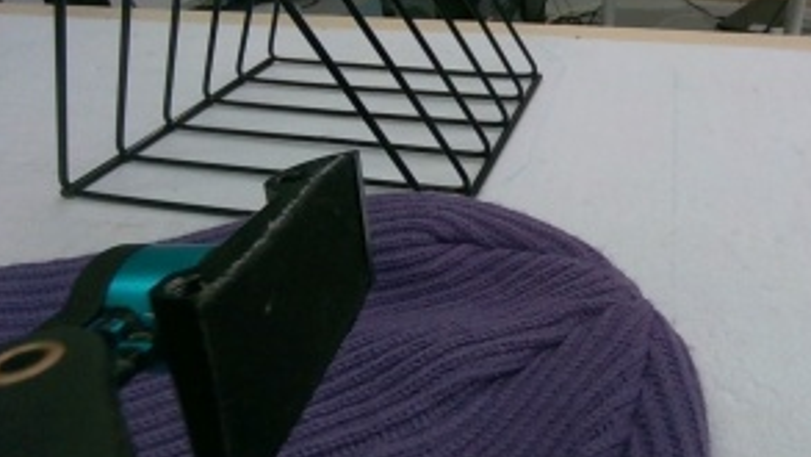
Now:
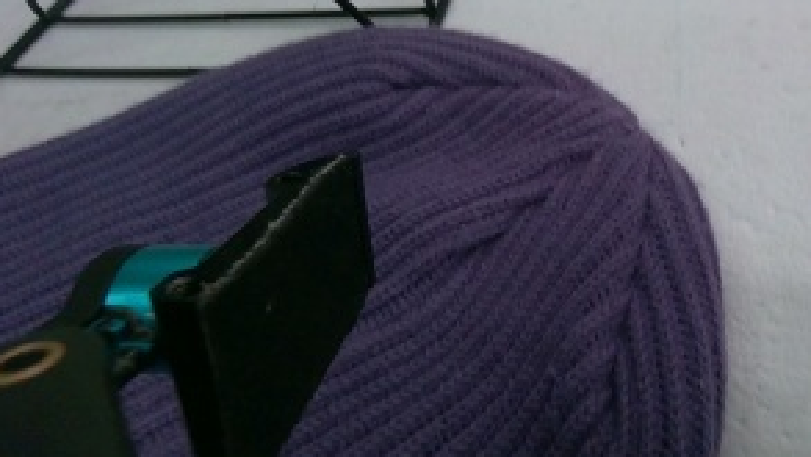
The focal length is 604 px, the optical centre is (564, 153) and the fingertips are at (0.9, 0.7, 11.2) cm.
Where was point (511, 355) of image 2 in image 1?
out of view
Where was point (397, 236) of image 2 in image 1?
[428, 360]
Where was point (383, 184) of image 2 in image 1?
[417, 318]
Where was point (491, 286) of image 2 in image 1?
[505, 413]
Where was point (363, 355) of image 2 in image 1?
out of view
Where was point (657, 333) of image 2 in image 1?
out of view
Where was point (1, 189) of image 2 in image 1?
[58, 286]
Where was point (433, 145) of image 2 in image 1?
[464, 292]
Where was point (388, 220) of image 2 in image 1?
[422, 346]
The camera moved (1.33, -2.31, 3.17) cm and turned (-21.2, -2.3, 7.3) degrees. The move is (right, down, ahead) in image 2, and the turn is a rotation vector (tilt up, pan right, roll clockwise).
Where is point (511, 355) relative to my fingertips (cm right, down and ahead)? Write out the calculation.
In image 1: out of view, so can't triangulate
Depth: about 12.8 cm
Right of the camera = (x - centre x) * depth / focal length = (511 - 564) * 12.8 / 604 = -1.1 cm
Down from the camera = (y - centre y) * depth / focal length = (355 - 153) * 12.8 / 604 = 4.3 cm
From the fingertips = (right, down, depth) - fingertips = (-1.1, 4.3, 12.8) - (0.9, 0.7, 11.2) = (-2.0, 3.6, 1.6) cm
If I closed now, would that point be between the fingertips? no
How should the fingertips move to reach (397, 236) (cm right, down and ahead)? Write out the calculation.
In image 1: (428, 360)
Lens distortion: small
Without the rotation = (428, 360) rotated by (21.2, 2.3, -7.3) degrees = (472, 142)
Disparity in y = 142 - 236 = -94 px
Pixels from centre = 142 - 153 = -11 px
Depth = (focal length * move down - pixels from centre * move ahead) / disparity = (604 * (-2.31) - (-11) * 3.17) / (-94) = (-1395.24 - (-34.87)) / (-94) = -1360.37 / (-94) = 14.5 cm
Right of the camera = (x - centre x) * depth / focal length = (397 - 564) * 14.5 / 604 = -4.0 cm
Down from the camera = (y - centre y) * depth / focal length = (236 - 153) * 14.5 / 604 = 2.0 cm
From the fingertips = (right, down, depth) - fingertips = (-4.0, 2.0, 14.5) - (0.9, 0.7, 11.2) = (-4.9, 1.3, 3.3) cm
If I closed now, would that point be between the fingertips? no
